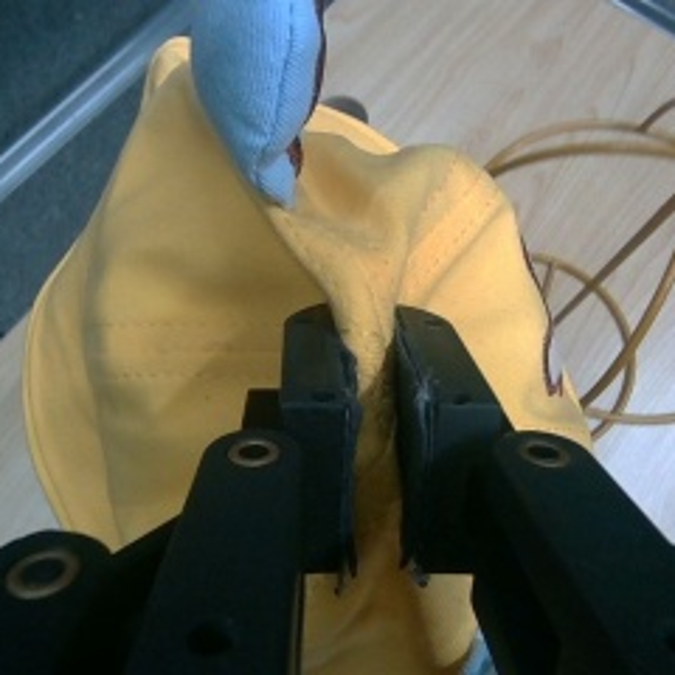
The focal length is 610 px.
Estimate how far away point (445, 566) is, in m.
0.085
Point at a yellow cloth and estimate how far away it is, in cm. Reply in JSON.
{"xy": [195, 262], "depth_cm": 14.0}
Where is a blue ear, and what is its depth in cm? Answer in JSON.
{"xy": [254, 35], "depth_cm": 8.9}
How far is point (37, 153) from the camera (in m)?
1.233
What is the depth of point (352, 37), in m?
0.554
